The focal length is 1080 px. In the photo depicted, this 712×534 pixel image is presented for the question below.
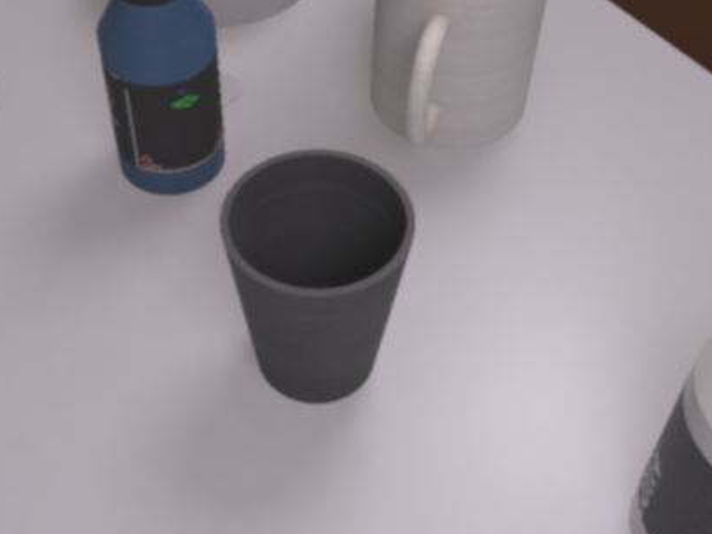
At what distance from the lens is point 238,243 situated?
0.394 m

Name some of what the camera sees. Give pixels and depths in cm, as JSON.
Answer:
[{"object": "mug", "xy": [458, 20], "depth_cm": 45.9}]

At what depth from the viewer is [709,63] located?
101.6 cm

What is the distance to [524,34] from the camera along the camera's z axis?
478 millimetres

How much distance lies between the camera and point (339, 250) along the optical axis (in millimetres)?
430

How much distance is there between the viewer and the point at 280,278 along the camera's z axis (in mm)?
435

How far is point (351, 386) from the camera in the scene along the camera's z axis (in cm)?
42.4
